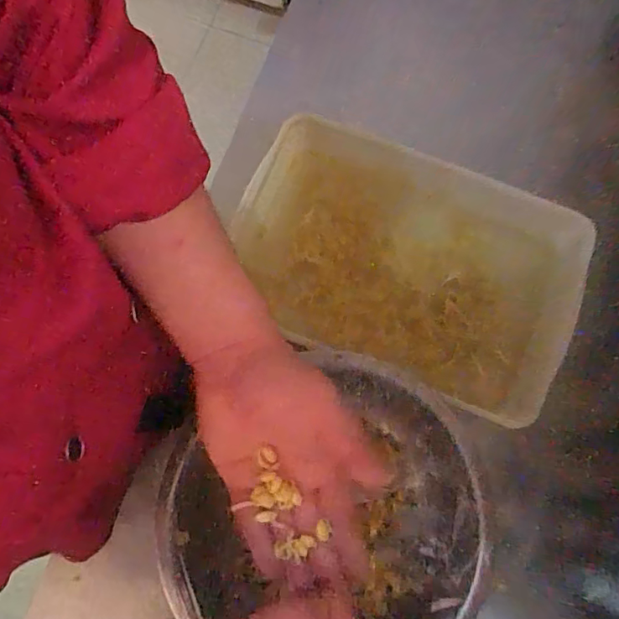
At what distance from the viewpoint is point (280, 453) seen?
13.22 inches

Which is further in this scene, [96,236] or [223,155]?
[223,155]

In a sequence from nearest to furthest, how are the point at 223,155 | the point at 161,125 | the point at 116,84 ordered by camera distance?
the point at 116,84
the point at 161,125
the point at 223,155

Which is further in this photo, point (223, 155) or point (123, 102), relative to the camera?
point (223, 155)

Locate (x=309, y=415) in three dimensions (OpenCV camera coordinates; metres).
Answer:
(0.000, 0.066, 0.326)

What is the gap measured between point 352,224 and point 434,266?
95mm

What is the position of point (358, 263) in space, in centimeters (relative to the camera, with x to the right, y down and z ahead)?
(5.1, -4.8, 54.9)

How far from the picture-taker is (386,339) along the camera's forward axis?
1.786 feet

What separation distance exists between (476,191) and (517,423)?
0.732 ft

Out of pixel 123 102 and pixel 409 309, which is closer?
pixel 123 102

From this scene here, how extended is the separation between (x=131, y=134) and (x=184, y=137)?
3.9 cm

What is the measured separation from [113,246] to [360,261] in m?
0.293

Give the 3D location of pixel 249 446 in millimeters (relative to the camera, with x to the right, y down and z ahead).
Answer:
(-39, 89, 341)

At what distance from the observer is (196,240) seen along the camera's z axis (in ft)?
1.067

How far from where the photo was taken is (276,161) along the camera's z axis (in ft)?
1.724

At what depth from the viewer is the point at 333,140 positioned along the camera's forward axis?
0.518 meters

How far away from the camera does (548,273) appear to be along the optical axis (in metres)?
0.508

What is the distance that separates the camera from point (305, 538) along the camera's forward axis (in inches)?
13.20

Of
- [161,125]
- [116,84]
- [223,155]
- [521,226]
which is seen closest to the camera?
[116,84]

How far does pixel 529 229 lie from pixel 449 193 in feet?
0.275

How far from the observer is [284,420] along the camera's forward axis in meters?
0.330

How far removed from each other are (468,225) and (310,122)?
186 mm

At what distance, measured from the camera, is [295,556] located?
1.101 feet
